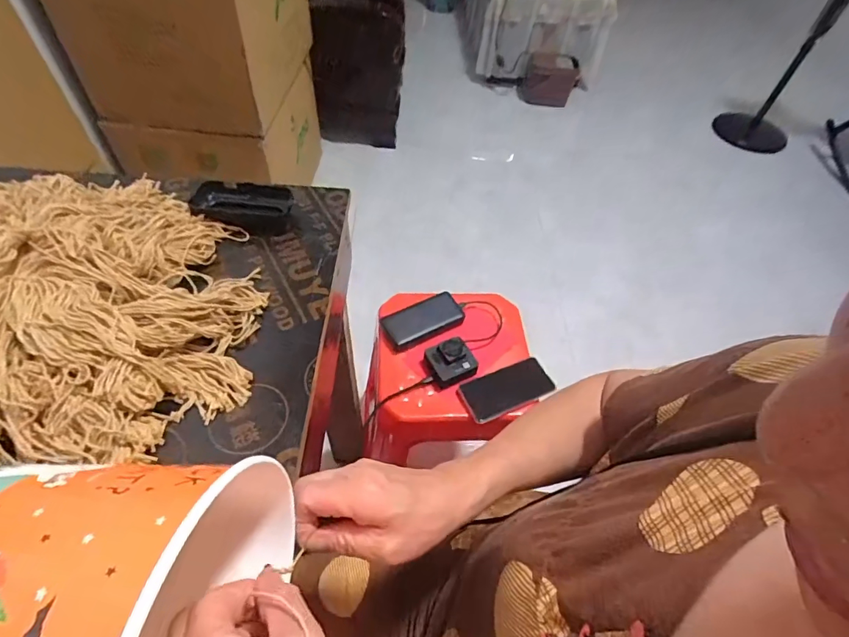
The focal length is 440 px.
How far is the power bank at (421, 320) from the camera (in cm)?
85.9
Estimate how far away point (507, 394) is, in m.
0.783
